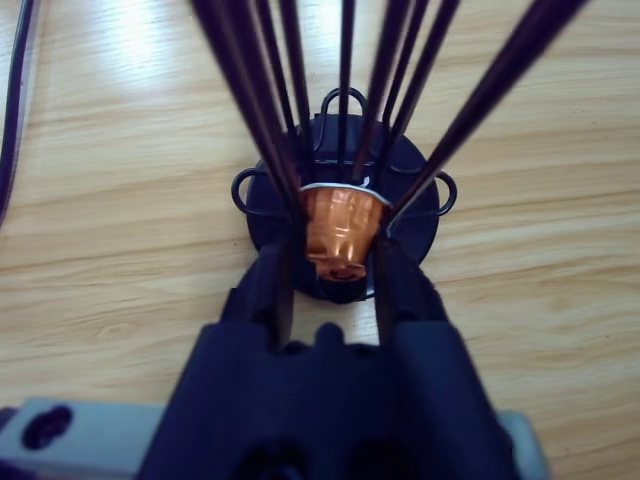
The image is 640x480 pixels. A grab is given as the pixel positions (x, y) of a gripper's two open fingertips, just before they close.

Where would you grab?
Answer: [[369, 109], [433, 130]]

